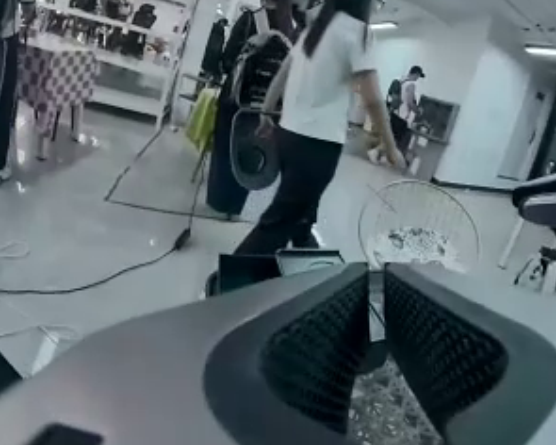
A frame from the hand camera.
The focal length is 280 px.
1. What's the length of the vector from the surface at (496, 200) to the surface at (285, 21)?
4.2 m.
2. Is the gap between the camera and the surface at (285, 21) smaller than 0.55 m? Yes or no?
No.
3. Where along the depth axis is the surface at (142, 217), counting from the camera?
1.8 m.
4. What's the camera depth reading for the surface at (223, 230)?
1.9 m.
5. Camera distance of the surface at (470, 176)?
3.8 m.
6. What's the range from the camera to the surface at (291, 153)?
1.1 m.
